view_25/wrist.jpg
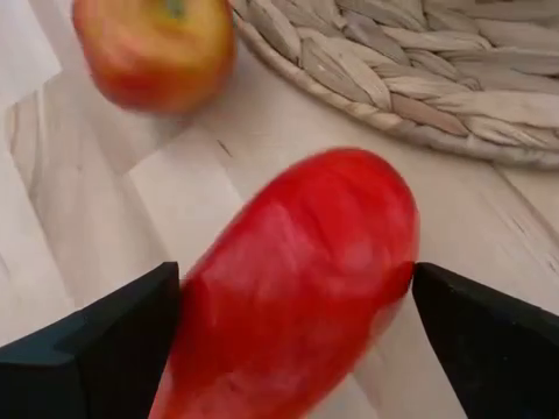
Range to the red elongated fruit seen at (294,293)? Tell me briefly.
Somewhere near 9.5cm.
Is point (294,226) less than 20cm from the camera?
Yes
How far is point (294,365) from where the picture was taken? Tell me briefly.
It's roughly 9.8cm from the lens.
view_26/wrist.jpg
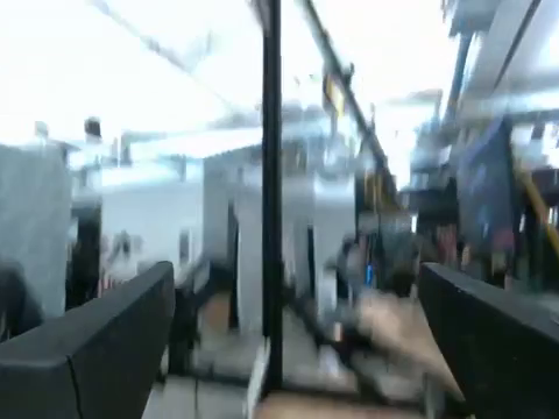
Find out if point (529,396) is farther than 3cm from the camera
Yes
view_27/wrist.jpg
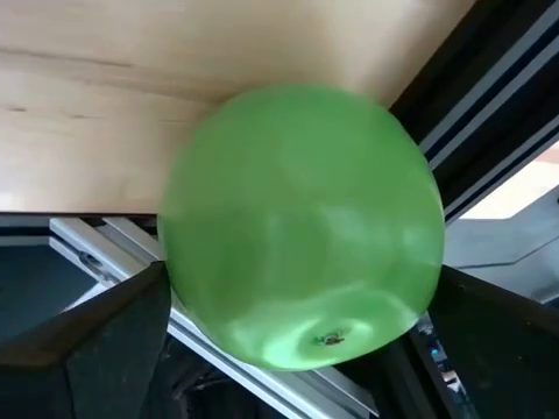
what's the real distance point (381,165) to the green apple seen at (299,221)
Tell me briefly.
It's about 2.2cm.
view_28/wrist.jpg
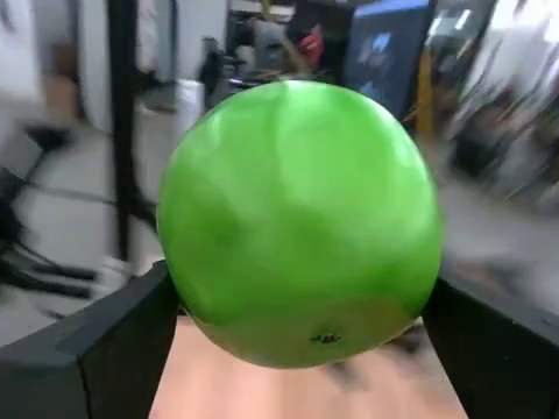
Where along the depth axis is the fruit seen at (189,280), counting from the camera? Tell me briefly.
8.6cm from the camera.
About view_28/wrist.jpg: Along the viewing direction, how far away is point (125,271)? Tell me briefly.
Point (125,271) sits about 67.6cm away.
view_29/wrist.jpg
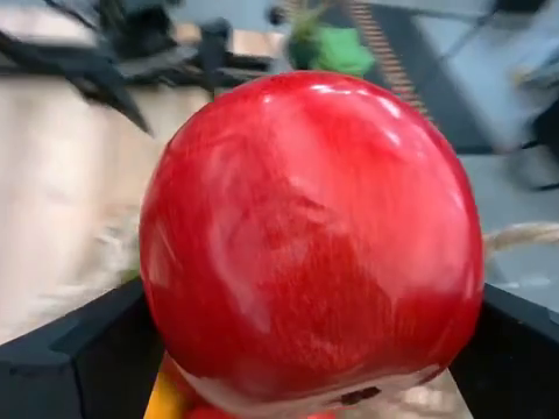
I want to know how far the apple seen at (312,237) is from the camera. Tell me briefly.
Close to 6.7cm.
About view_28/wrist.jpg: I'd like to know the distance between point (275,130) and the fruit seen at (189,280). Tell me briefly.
approx 3.9cm
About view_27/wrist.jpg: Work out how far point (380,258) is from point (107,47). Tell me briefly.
It's about 7.8cm.
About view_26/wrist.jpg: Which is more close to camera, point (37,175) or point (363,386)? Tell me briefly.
Going with point (363,386).
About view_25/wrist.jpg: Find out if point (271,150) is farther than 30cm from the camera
No
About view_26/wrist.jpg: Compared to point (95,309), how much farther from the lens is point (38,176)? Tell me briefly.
202.9cm farther.
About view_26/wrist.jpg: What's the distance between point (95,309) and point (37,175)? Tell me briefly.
Roughly 243.3cm in a straight line.
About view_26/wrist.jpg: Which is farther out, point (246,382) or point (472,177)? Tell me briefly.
Point (472,177) is more distant.
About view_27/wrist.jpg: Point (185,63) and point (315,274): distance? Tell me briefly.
6.3cm
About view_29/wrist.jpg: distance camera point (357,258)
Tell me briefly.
It's 6.7cm away.
